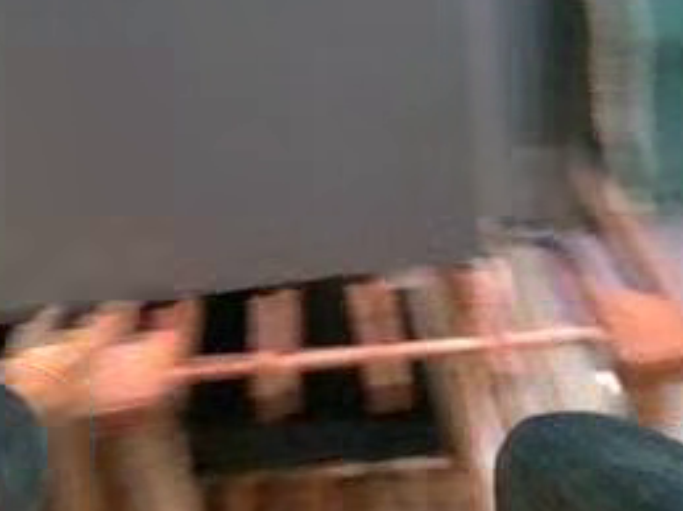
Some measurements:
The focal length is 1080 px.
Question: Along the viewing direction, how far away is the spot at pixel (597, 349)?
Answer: Roughly 466 millimetres.

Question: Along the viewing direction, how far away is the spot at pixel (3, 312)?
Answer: Roughly 504 millimetres.

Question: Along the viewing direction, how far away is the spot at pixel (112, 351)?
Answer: Roughly 476 millimetres.

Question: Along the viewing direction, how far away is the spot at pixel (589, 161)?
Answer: Roughly 485 millimetres.

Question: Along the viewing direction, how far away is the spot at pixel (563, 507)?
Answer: Roughly 91 millimetres.

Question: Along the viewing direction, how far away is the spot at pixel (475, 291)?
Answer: Roughly 507 millimetres.

